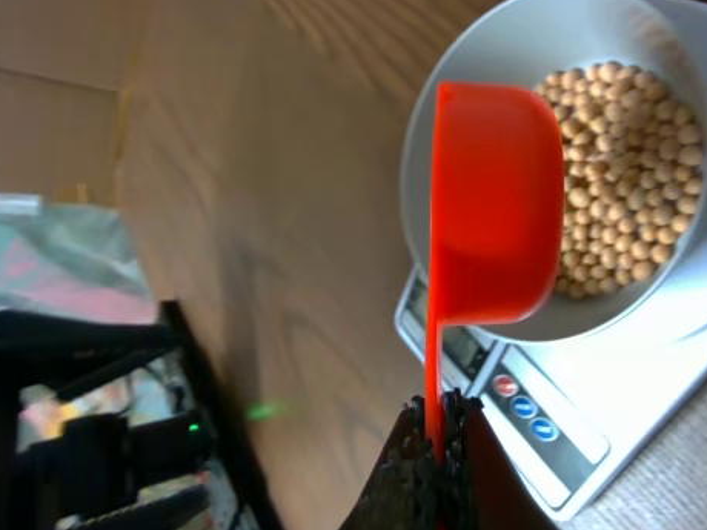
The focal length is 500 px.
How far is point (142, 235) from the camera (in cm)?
74.8
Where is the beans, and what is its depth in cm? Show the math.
Location: (624, 169)
Edges: (616, 62), (636, 283)
Size in the image = sqrt((636 - 616)^2 + (283 - 62)^2) = 222 px
Actual size ≈ 8.1 cm
Depth = focal length * actual size / size in the image = 500 * 8.1 / 222 = 18.2 cm
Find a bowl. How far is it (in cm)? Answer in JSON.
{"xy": [478, 69], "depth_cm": 19.5}
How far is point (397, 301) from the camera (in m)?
0.340
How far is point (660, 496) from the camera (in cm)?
21.9
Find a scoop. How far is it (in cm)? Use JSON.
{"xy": [494, 200], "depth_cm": 10.0}
